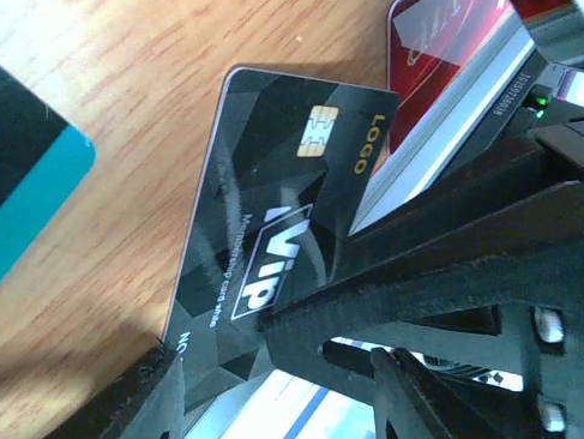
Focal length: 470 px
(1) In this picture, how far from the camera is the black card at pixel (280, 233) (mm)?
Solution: 107
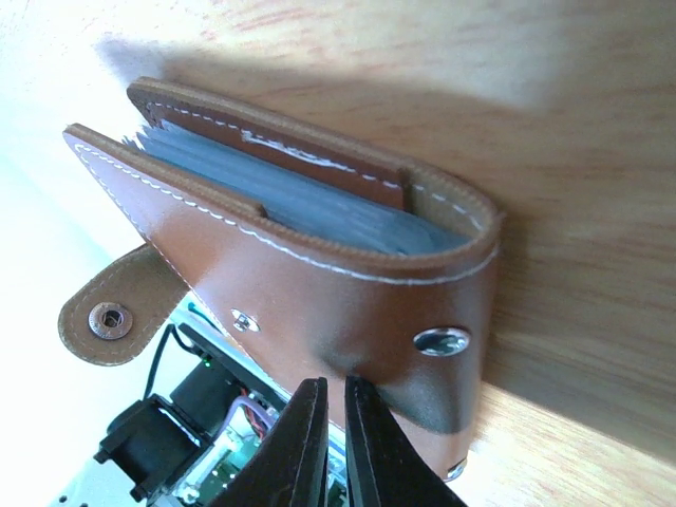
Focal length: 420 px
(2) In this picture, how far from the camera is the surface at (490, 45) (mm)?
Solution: 31
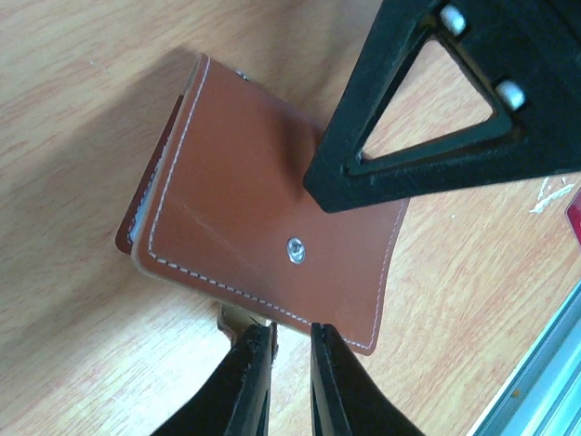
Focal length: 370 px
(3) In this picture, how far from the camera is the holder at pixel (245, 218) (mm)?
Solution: 114
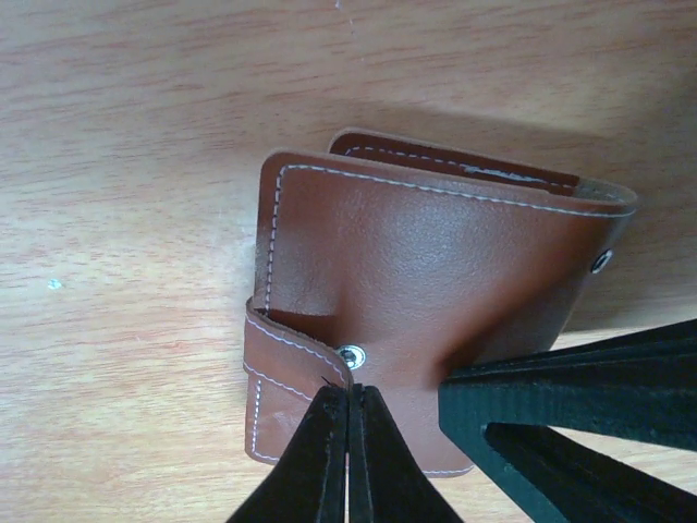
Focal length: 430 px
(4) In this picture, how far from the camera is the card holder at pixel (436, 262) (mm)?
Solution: 96
